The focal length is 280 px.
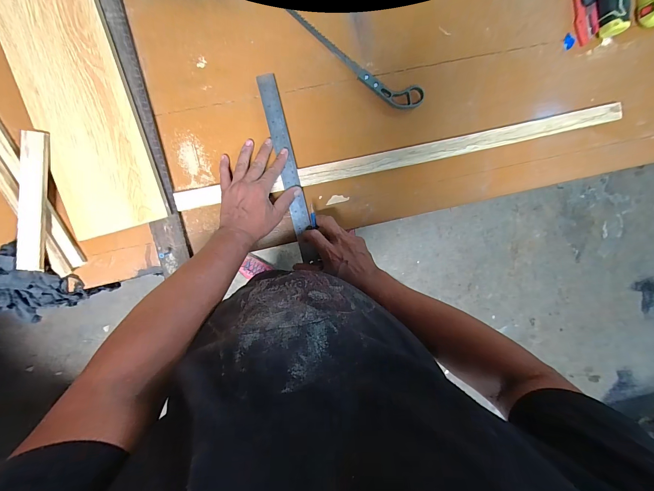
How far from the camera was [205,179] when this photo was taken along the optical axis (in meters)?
0.48

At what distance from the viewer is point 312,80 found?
0.48m

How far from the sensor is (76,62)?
42.1 centimetres

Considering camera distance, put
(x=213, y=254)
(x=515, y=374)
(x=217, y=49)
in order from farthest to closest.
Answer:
(x=217, y=49) → (x=213, y=254) → (x=515, y=374)

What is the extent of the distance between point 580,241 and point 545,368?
4.779ft

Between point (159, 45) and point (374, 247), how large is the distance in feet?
3.43

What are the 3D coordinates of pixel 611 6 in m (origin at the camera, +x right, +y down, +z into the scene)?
(0.466, -0.390, 0.466)

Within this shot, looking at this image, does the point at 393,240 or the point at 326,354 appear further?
the point at 393,240

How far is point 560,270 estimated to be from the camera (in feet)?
4.59

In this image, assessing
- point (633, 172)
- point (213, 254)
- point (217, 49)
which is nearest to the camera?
point (213, 254)

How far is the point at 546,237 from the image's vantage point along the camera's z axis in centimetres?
137.8

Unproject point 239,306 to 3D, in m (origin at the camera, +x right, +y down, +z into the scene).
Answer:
(-0.094, 0.066, 0.305)

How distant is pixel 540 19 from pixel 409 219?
85.2 cm

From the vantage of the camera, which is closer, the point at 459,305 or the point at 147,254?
the point at 147,254

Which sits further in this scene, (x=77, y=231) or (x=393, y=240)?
(x=393, y=240)

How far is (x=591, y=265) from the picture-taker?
4.615 ft

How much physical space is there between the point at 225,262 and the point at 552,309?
1665 millimetres

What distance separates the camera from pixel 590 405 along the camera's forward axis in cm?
27.2

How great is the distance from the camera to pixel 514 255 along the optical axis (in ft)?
4.55

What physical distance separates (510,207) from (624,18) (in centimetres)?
96.5

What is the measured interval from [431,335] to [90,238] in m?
0.55

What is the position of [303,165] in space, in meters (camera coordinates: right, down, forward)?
(-0.039, -0.136, 0.487)

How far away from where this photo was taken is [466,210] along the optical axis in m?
1.33
